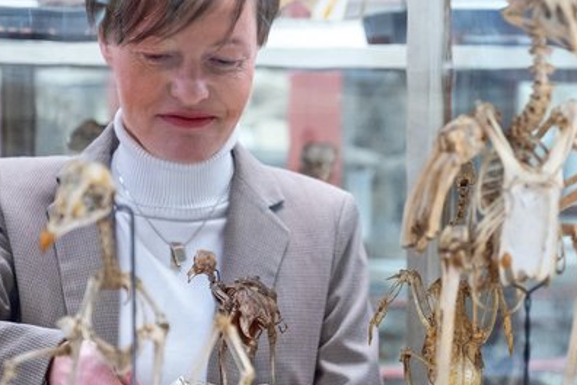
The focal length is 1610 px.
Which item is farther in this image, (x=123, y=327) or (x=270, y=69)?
(x=270, y=69)

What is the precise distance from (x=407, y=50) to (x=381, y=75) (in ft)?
0.32

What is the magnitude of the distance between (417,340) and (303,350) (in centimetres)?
18

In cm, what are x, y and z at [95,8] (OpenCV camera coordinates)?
(-25, -23, 210)

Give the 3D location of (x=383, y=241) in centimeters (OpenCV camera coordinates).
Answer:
(14, 7, 245)

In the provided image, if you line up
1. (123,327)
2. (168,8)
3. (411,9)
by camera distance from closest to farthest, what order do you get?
1. (123,327)
2. (168,8)
3. (411,9)

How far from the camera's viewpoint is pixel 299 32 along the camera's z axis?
2.58 metres

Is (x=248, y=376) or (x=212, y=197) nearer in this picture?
(x=248, y=376)

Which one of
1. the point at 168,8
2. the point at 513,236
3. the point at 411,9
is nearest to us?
the point at 513,236

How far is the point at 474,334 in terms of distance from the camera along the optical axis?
1.60m

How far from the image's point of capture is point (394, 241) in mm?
2381

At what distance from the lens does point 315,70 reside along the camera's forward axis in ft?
8.79

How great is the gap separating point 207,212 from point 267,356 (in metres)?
0.21

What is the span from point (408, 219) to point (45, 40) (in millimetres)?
995

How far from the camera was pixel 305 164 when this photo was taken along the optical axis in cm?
262

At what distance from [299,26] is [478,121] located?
1.23 metres

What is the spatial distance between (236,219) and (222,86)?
18 cm

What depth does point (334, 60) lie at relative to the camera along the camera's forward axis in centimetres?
266

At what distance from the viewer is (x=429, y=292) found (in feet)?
5.43

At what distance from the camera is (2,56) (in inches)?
88.2

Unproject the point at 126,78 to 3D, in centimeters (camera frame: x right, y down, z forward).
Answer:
(-21, -15, 209)

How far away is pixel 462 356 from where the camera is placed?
1.61m

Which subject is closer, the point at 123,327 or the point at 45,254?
the point at 123,327
